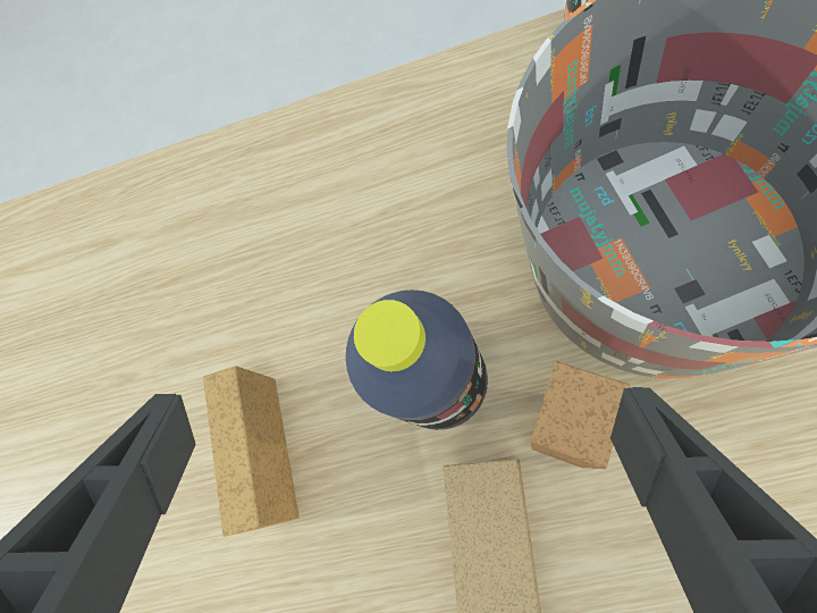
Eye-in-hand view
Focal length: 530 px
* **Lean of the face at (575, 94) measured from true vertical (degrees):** 4°
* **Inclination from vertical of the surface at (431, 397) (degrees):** 37°
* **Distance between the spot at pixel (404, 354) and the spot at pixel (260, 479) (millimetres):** 153 mm
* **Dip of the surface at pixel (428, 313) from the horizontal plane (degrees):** 53°
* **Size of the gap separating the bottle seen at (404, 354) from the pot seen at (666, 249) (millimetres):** 45 mm
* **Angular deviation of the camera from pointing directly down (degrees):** 21°
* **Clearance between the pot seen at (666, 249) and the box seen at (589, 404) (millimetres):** 21 mm
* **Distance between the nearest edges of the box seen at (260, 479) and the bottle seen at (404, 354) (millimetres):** 82 mm
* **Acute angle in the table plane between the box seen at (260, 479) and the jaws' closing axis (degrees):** 76°
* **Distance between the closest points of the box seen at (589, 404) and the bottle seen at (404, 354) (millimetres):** 38 mm
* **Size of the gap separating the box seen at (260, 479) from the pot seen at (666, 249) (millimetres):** 192 mm
